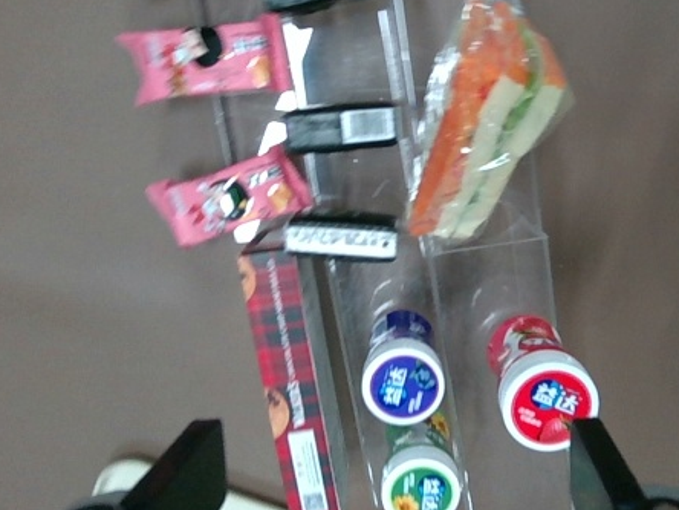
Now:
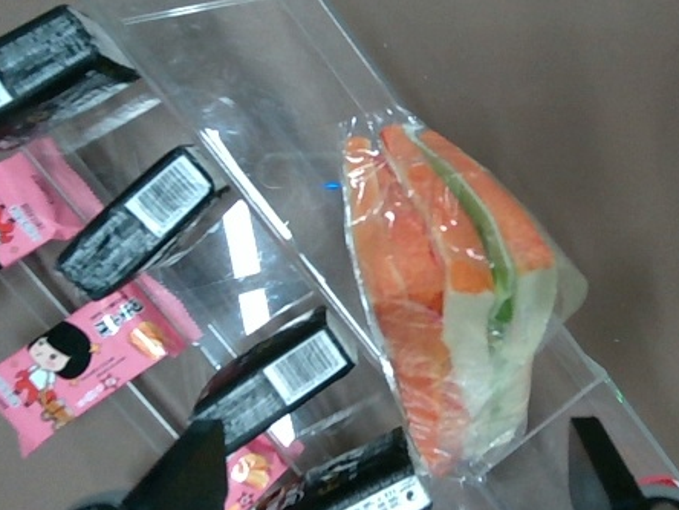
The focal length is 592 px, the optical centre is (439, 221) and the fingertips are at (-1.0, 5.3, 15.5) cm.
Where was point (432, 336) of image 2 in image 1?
[476, 105]
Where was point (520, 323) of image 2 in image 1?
[526, 125]
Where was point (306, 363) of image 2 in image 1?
[370, 123]
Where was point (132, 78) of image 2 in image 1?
out of view
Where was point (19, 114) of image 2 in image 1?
out of view
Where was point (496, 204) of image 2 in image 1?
[547, 53]
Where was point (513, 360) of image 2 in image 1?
[507, 154]
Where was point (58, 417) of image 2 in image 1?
[176, 89]
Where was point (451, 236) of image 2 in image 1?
[516, 52]
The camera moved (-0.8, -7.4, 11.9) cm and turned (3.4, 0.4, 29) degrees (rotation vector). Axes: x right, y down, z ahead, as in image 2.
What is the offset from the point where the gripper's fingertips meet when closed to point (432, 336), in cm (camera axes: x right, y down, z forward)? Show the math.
In image 1: (476, 105)
Lens distortion: small
With the camera's turn undone = (476, 105) rotated by (-3.4, -0.4, -29) degrees = (420, 137)
Parallax in y = 137 - 336 = -199 px
Pixels from centre = 137 - 221 = -84 px
Depth = (focal length * move down - pixels from centre * move ahead) / parallax = (592 * (-7.4) - (-84) * 11.9) / (-199) = (-4380.8 - (-999.6)) / (-199) = -3381.2 / (-199) = 17.0 cm
Right of the camera = (x - centre x) * depth / focal length = (432 - 439) * 17.0 / 592 = -0.2 cm
Down from the camera = (y - centre y) * depth / focal length = (336 - 221) * 17.0 / 592 = 3.3 cm
From the fingertips = (right, down, depth) - fingertips = (-0.2, 3.3, 17.0) - (-1.0, 5.3, 15.5) = (0.8, -2.0, 1.5) cm
Between the fingers? no
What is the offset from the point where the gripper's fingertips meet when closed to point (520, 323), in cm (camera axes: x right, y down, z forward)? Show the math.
In image 1: (526, 125)
Lens distortion: small
With the camera's turn undone = (526, 125) rotated by (-3.4, -0.4, -29) degrees = (473, 131)
Parallax in y = 131 - 323 = -192 px
Pixels from centre = 131 - 221 = -90 px
Depth = (focal length * move down - pixels from centre * move ahead) / parallax = (592 * (-7.4) - (-90) * 11.9) / (-192) = (-4380.8 - (-1071)) / (-192) = -3309.8 / (-192) = 17.2 cm
Right of the camera = (x - centre x) * depth / focal length = (520 - 439) * 17.2 / 592 = 2.4 cm
Down from the camera = (y - centre y) * depth / focal length = (323 - 221) * 17.2 / 592 = 3.0 cm
From the fingertips = (right, down, depth) - fingertips = (2.4, 3.0, 17.2) - (-1.0, 5.3, 15.5) = (3.4, -2.3, 1.7) cm
Between the fingers? no
